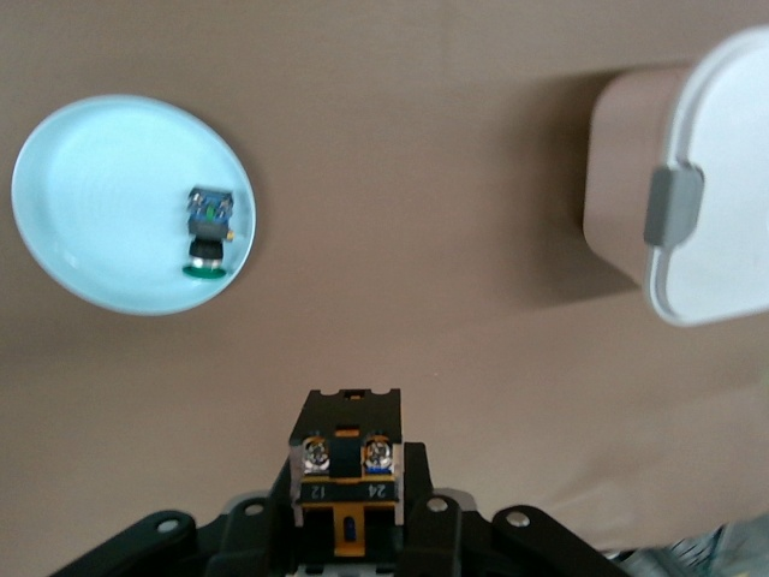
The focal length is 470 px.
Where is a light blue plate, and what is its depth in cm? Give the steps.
Position in the image: (108, 168)
Opposite edges: (86, 299), (181, 110)
Size in pixels = √((181 - 86)² + (299 - 110)²) = 212 px
Physical size ≈ 18.7 cm
Depth = focal length · physical size / size in pixels = 470 · 18.7 / 212 = 41.5 cm
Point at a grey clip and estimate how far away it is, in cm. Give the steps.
Position in the image: (677, 186)
Opposite edges: (668, 247), (680, 166)
Size in pixels = √((680 - 668)² + (247 - 166)²) = 82 px
Physical size ≈ 6.2 cm
Depth = focal length · physical size / size in pixels = 470 · 6.2 / 82 = 35.5 cm
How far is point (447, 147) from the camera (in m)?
0.452
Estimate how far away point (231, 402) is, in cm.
50.4
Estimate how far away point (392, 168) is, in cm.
44.7
